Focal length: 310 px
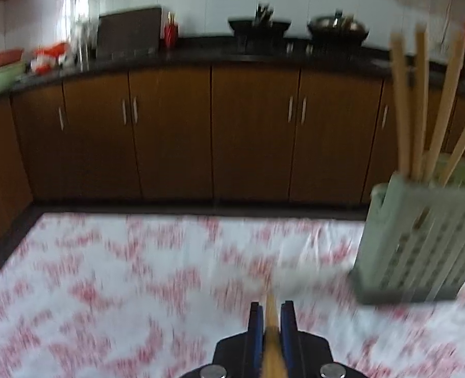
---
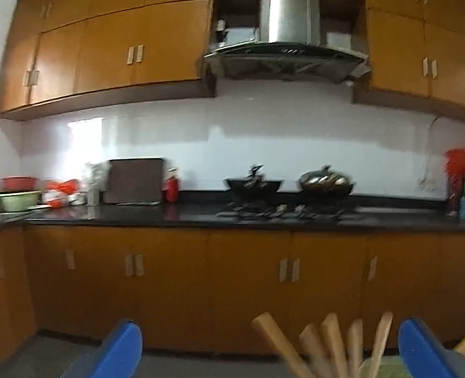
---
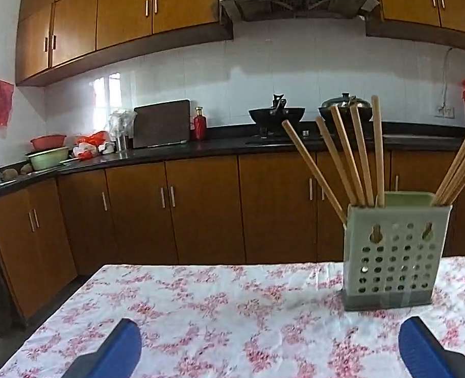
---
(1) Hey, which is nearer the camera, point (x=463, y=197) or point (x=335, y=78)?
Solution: point (x=463, y=197)
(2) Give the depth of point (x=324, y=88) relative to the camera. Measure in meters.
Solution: 1.91 m
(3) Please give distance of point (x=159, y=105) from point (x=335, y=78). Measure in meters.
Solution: 1.17 m
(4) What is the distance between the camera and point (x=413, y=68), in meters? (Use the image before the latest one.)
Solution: 1.49 m
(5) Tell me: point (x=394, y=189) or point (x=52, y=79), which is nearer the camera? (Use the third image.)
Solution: point (x=394, y=189)
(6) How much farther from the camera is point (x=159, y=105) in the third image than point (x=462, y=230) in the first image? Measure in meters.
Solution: 1.84 m
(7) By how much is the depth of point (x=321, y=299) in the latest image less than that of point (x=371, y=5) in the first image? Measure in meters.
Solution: 1.12 m
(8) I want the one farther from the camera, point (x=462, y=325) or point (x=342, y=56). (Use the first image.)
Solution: point (x=342, y=56)
